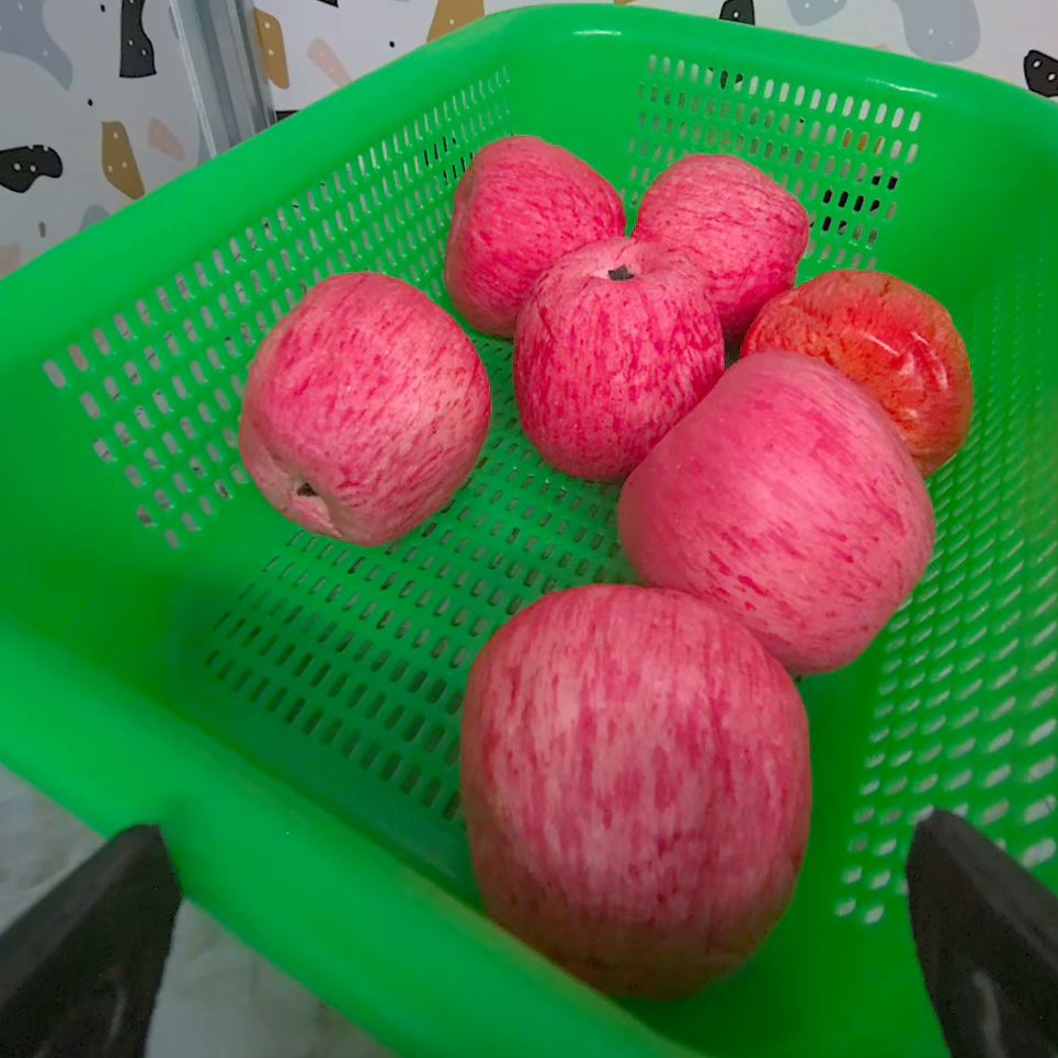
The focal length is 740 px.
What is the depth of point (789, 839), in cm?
12.5
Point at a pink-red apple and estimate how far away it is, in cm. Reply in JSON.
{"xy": [637, 724], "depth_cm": 12.4}
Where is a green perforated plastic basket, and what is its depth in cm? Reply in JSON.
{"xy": [206, 669], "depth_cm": 21.7}
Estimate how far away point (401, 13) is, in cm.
41.7
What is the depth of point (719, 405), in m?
0.18
